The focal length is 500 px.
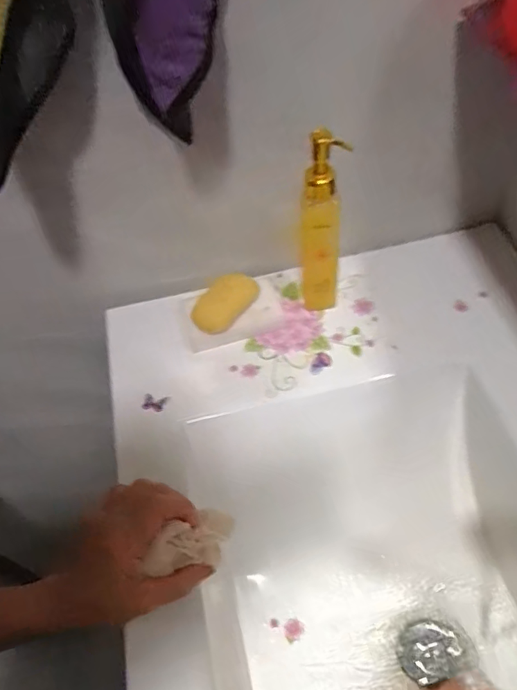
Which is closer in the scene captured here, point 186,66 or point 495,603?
point 186,66

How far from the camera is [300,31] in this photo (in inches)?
17.33

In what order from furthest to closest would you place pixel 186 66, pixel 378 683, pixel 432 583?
pixel 432 583, pixel 378 683, pixel 186 66

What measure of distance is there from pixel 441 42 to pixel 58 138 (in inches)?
13.17

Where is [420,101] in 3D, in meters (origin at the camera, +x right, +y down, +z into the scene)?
(0.148, -0.218, 0.490)

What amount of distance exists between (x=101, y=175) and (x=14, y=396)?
1.210ft

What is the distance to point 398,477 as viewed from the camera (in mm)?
508

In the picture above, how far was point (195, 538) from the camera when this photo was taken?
0.377 m

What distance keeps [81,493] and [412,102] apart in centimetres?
84.1

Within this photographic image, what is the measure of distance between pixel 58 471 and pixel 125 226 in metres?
0.533

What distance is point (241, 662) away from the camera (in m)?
0.449

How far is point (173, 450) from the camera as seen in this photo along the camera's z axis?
0.491 m

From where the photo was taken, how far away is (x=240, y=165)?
1.697 ft

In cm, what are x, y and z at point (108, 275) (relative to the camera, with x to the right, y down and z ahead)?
(-17.6, -7.5, 59.1)

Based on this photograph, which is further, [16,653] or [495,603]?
[16,653]

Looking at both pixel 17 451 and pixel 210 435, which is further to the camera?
pixel 17 451

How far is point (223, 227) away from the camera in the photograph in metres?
0.570

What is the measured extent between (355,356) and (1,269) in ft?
1.309

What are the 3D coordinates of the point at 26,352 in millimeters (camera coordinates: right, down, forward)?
(-306, 15, 651)

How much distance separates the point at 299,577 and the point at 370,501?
0.352ft

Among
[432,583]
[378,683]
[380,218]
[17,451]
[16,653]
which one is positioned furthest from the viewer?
[16,653]

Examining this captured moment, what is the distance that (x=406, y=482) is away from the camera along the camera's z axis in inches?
19.95

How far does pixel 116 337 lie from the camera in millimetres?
543
